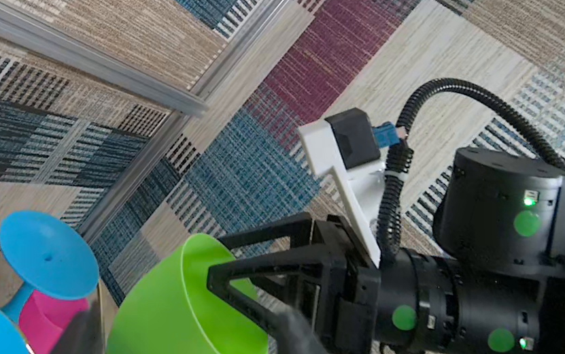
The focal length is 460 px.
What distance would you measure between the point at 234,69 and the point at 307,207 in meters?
0.295

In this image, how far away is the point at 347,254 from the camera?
32.5 centimetres

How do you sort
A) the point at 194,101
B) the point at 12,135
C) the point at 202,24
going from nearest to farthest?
the point at 12,135, the point at 202,24, the point at 194,101

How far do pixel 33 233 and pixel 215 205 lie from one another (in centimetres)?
64.4

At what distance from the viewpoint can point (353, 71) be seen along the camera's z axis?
2.852ft

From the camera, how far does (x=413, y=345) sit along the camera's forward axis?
34.0 cm

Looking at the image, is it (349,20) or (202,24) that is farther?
(349,20)

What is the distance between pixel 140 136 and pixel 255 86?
0.851 ft

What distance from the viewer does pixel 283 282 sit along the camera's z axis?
37.3 cm

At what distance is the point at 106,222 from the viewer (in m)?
1.008

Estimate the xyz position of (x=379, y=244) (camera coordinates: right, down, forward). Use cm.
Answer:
(6.0, 3.7, 33.5)

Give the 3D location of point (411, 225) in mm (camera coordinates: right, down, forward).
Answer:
(201, 64, 839)

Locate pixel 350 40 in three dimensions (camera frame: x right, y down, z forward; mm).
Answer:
(125, -243, 874)

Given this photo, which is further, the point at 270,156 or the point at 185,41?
the point at 270,156

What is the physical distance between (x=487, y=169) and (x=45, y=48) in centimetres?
45.8

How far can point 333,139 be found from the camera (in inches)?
12.37

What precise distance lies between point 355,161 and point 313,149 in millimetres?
29

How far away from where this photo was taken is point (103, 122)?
79.3 cm

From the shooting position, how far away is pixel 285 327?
0.103m

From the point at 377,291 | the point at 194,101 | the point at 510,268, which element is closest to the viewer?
the point at 377,291

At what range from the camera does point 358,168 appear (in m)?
0.323

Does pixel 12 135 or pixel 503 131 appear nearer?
pixel 12 135

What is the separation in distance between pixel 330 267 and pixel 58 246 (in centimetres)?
18.3
